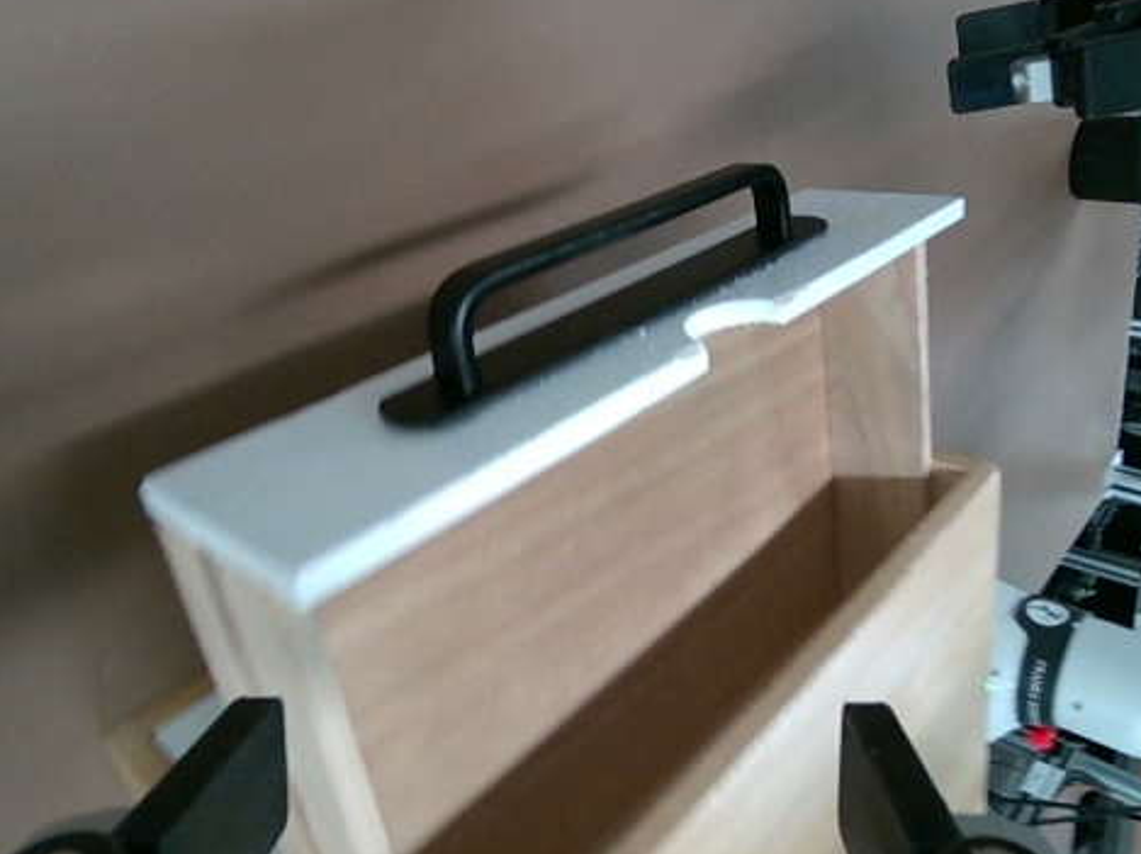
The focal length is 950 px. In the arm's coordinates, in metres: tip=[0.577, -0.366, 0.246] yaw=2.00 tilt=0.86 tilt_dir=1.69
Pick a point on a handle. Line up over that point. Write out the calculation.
Handle: at (463, 293)
Spot straight below the gripper: (322, 569)
Gap right in the image ≈ 0.065 m
Gap up in the image ≈ 0.048 m
Image right, in the arm's axes = (cos(yaw), sin(yaw)) = (cos(2.00), sin(2.00)) = (-0.416, 0.909)
Image up, in the arm's axes = (-sin(yaw), cos(yaw)) = (-0.909, -0.416)
Move = gap right × image right + gap up × image up = 0.065 × (-0.416, 0.909) + 0.048 × (-0.909, -0.416) = (-0.071, 0.039) m
Goal = tip + move = (0.577, -0.366) + (-0.071, 0.039) = (0.506, -0.327) m
Distance to move = √((-0.071)² + 0.039²) = 0.081 m
Lined up to begin with (within 0.02 m)? 0.081 ≥ 0.02, so no
